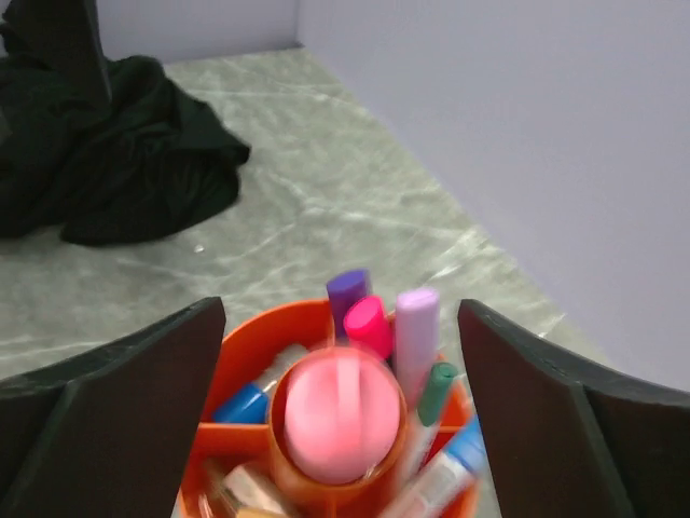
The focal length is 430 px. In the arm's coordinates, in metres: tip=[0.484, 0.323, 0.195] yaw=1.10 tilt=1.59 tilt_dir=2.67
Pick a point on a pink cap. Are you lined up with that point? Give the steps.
Pink cap: at (343, 399)
Where the gripper would land if lowered vertically: (325, 365)
Error right in the image: about 0.008 m
Error up in the image: about -0.016 m
Image right, in the arm's axes = (cos(yaw), sin(yaw)) = (cos(1.10), sin(1.10)) = (0.454, 0.891)
Image up, in the arm's axes = (-sin(yaw), cos(yaw)) = (-0.891, 0.454)
Move = error right * image right + error up * image up = 0.008 * (0.454, 0.891) + (-0.016) * (-0.891, 0.454) = (0.018, 0.000) m
New position = tip + move = (0.484, 0.323) + (0.018, 0.000) = (0.502, 0.323) m
Distance to move = sqrt(0.018^2 + 0.000^2) = 0.018 m
Lined up (within 0.02 m)? 0.018 < 0.02, so yes
